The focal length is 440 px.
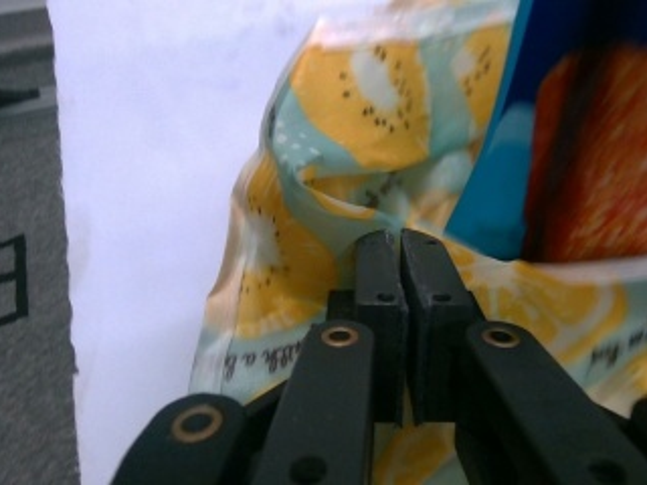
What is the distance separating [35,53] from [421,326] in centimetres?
152.3

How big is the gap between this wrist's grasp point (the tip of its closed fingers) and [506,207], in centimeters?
4.5

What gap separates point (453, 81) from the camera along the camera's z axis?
0.136 metres

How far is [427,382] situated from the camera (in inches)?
3.07

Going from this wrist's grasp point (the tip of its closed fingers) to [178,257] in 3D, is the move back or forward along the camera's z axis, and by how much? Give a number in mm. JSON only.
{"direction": "forward", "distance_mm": 54}

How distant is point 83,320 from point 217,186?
7.0 cm

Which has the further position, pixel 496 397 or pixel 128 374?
pixel 128 374

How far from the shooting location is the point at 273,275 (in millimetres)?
111

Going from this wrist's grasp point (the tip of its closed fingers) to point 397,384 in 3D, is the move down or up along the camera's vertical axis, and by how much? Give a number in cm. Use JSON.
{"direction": "down", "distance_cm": 1.8}

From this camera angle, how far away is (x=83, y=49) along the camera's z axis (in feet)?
0.784

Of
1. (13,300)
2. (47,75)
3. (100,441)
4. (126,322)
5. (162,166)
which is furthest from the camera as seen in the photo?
(47,75)

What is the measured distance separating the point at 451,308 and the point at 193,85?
19.3 centimetres

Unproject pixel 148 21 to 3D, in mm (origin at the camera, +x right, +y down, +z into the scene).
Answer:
(-99, -126, 254)

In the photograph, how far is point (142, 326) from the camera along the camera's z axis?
0.152 m

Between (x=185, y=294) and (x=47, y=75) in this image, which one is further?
(x=47, y=75)

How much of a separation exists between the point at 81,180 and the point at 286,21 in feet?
0.468

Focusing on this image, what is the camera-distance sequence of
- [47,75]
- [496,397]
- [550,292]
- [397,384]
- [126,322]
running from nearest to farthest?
[496,397], [397,384], [550,292], [126,322], [47,75]

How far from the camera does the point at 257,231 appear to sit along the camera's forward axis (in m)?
0.110

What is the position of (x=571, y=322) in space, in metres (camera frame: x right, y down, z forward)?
(0.060, 0.019, 0.102)

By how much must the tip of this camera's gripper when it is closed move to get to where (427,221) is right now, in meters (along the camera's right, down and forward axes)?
(0.015, -0.014, 0.020)

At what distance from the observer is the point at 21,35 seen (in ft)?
4.133

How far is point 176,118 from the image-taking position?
209 mm

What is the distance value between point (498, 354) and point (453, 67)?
0.104 metres

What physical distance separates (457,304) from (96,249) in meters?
0.144

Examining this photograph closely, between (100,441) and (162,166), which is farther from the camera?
(162,166)

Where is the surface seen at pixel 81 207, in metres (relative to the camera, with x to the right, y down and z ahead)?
(-0.096, -0.014, 0.181)

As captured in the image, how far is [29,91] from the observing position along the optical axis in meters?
1.139
